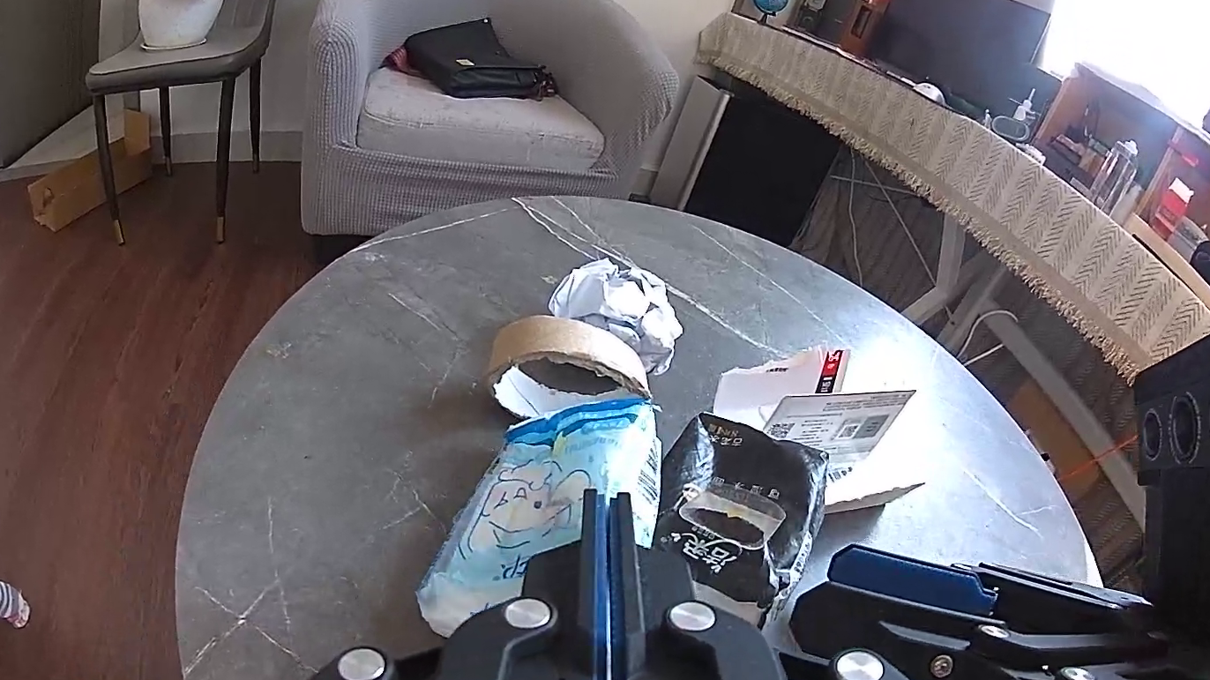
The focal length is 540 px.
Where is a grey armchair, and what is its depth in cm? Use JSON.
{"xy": [479, 132], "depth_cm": 89.5}
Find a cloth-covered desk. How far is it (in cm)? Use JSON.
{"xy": [965, 165], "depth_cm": 76.4}
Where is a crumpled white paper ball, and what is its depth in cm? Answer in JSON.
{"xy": [621, 306], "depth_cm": 21.1}
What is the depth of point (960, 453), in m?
0.27
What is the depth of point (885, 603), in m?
0.10
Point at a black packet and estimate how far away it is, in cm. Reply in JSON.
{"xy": [744, 518], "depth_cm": 15.2}
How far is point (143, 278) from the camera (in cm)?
82.9
